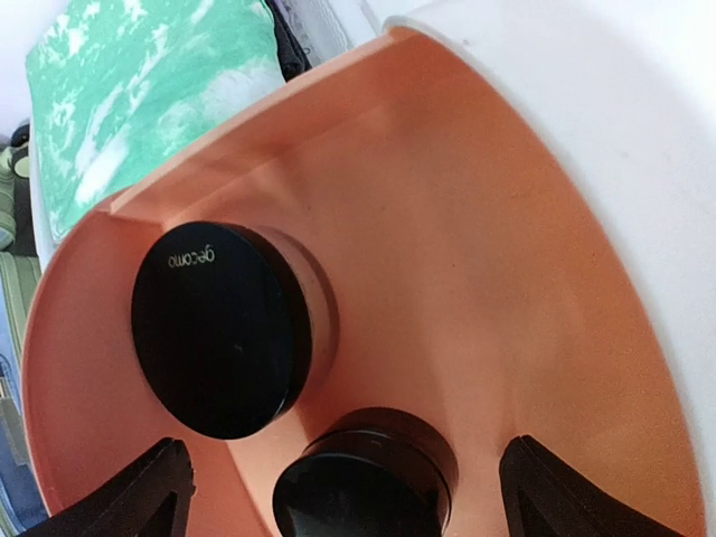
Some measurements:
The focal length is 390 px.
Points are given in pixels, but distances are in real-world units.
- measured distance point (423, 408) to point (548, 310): 4.4 centimetres.
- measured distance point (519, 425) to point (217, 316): 8.6 centimetres.
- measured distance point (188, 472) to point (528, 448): 9.7 centimetres.
